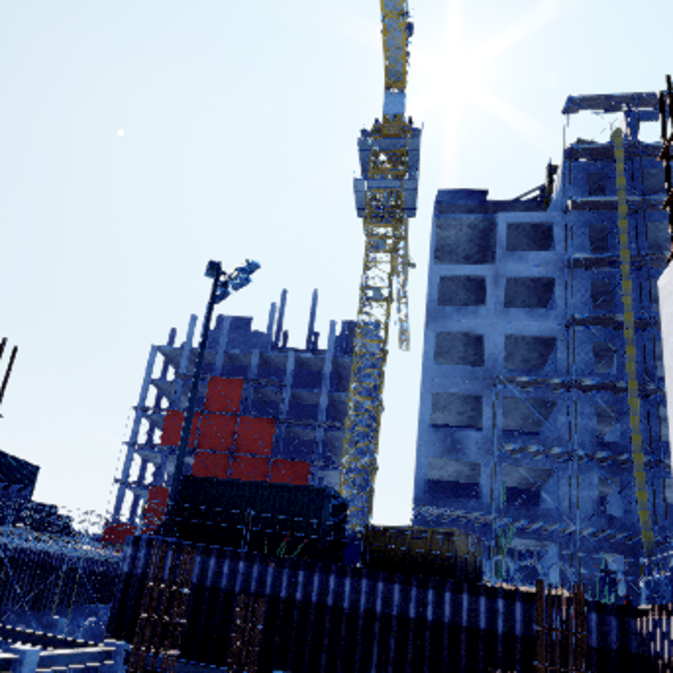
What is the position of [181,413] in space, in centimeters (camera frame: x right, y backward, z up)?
(-1630, -6327, -807)

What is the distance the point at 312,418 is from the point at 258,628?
2182 inches

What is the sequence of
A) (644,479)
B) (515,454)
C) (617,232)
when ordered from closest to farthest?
(644,479) → (515,454) → (617,232)

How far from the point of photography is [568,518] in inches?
1366

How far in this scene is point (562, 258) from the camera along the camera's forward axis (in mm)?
41255

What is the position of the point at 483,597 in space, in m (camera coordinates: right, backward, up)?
(4.27, -18.95, -7.83)

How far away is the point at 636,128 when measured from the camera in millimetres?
44660

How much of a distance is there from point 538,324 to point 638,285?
20.4 feet

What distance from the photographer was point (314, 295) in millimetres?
78775

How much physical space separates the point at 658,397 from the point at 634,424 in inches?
98.0

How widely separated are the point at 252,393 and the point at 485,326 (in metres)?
32.3

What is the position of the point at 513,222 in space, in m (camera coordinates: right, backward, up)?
(11.10, -42.81, 7.20)

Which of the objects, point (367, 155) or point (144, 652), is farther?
point (367, 155)

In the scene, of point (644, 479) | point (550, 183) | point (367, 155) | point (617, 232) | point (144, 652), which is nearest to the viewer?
point (144, 652)

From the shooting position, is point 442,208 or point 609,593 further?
point 442,208

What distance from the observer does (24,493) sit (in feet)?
111

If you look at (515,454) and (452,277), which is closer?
(515,454)

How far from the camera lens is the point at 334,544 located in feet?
73.1

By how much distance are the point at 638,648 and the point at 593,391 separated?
68.0 ft

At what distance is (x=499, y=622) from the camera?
18635mm

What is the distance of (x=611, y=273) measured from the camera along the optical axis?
40440 mm

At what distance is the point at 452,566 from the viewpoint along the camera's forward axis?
20.3m

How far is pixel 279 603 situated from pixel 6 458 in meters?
28.2
